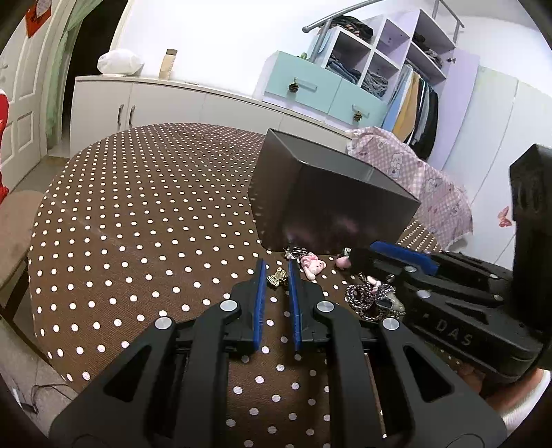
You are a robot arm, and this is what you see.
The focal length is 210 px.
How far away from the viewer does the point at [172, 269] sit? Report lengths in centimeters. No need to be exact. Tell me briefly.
It's about 11 cm away.
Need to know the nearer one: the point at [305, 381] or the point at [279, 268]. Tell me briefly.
The point at [305, 381] is nearer the lens.
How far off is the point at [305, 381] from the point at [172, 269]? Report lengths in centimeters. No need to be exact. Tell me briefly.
Best guess: 9 cm.
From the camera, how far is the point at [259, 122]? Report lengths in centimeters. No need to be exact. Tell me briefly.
Approximately 90 cm.
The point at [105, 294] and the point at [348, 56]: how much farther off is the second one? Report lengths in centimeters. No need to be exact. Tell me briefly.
Depth difference is 95 cm.
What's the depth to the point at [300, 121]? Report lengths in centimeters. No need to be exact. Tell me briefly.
That's 93 cm.
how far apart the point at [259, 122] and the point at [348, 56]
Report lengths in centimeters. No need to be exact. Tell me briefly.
Close to 84 cm.
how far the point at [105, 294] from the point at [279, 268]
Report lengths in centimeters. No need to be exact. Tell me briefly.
Somewhere around 11 cm.
